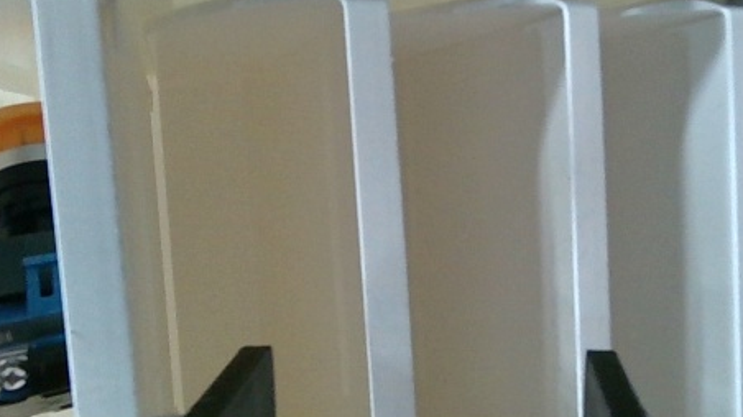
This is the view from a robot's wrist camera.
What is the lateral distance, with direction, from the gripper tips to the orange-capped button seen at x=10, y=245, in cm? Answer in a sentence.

With respect to the gripper tips, the lateral displacement of the orange-capped button seen at x=10, y=245 is 10.0 cm left.

